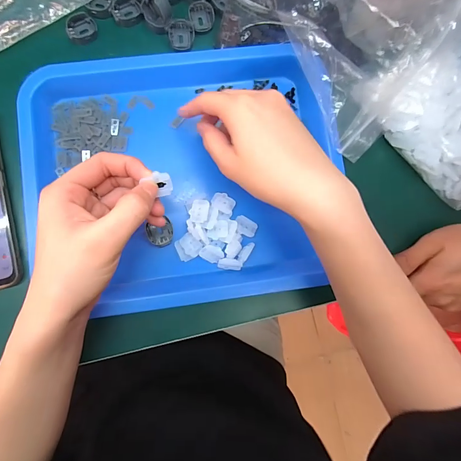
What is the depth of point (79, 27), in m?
0.311
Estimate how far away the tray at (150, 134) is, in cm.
29.8
